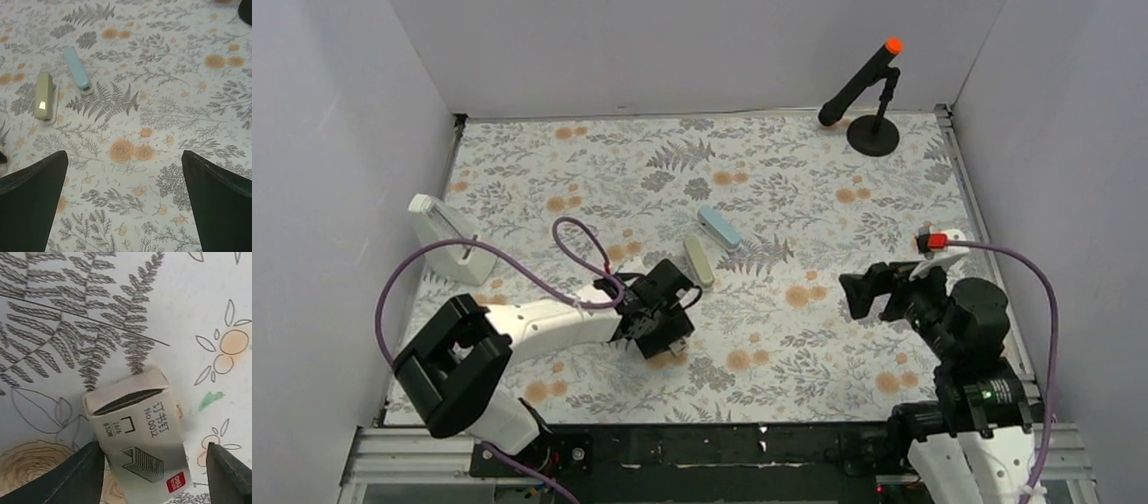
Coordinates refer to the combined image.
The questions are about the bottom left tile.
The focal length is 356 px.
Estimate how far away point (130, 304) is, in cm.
12.1
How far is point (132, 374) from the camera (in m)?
0.14
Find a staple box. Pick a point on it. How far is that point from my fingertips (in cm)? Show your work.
Where the fingertips would meet: pixel (154, 450), depth ≈ 14.9 cm
Staple box: pixel (136, 436), depth ≈ 13.5 cm
Forward = object depth - fingertip depth = 13.5 - 14.9 = -1.4 cm
Right of the fingertips ≈ -0.6 cm
Down from the fingertips ≈ -0.7 cm
Straight-line distance = √(forward² + right² + down²) = √((-1.4)² + (-0.6)² + (-0.7)²) = 1.7 cm
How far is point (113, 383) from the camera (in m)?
0.14
